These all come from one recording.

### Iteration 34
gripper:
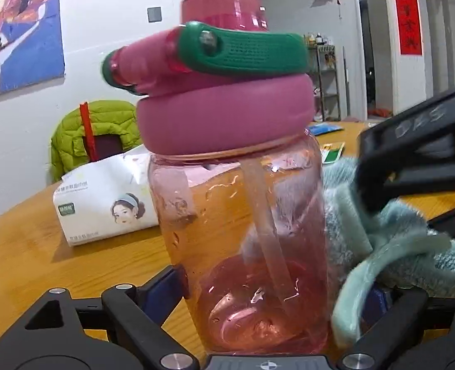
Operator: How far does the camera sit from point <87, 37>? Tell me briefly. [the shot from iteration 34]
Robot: It's roughly 134.9 cm from the lens.
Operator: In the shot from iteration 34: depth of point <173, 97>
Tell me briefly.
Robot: Looks like 10.4 cm.

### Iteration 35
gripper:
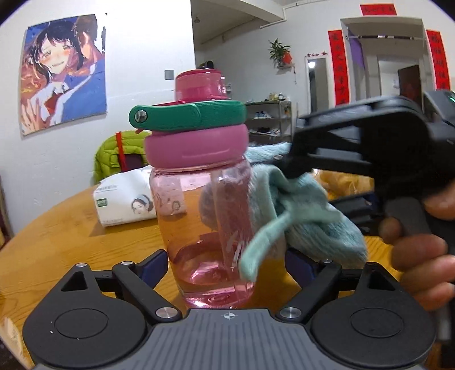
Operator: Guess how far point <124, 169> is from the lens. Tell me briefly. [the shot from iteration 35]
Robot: Depth: 126.7 cm.

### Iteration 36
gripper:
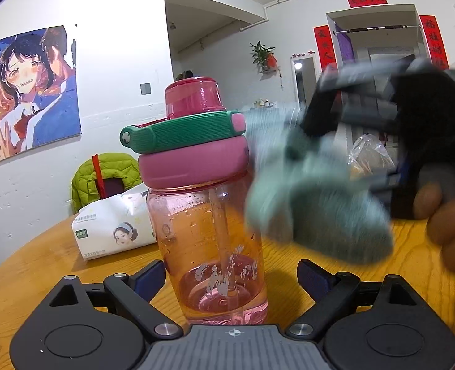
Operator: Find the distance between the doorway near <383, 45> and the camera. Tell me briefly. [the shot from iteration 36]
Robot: 248.2 cm, roughly.
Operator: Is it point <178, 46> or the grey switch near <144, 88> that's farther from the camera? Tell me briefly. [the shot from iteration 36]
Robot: point <178, 46>

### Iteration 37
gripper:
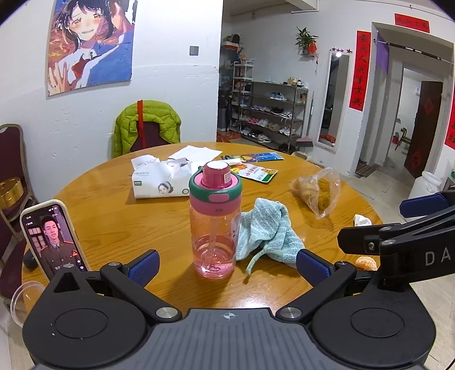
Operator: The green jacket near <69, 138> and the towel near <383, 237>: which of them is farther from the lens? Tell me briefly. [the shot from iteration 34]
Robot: The green jacket lies farther out.
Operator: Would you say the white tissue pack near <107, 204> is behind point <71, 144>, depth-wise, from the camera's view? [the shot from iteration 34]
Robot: no
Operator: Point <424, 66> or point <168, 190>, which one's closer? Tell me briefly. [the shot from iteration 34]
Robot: Point <168, 190> is closer to the camera.
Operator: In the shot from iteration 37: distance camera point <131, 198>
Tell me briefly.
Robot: 50.8 cm or so.
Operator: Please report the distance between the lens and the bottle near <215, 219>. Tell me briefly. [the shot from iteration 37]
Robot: 25.8 cm or so.
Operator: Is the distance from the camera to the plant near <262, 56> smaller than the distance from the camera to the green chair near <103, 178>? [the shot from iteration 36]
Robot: no
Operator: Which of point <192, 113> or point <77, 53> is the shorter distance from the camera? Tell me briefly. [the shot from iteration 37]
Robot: Point <77, 53> is in front.
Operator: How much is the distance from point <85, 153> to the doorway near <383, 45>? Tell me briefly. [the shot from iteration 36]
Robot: The distance is about 409.1 cm.
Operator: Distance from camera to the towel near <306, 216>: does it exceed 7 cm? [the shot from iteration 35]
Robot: yes
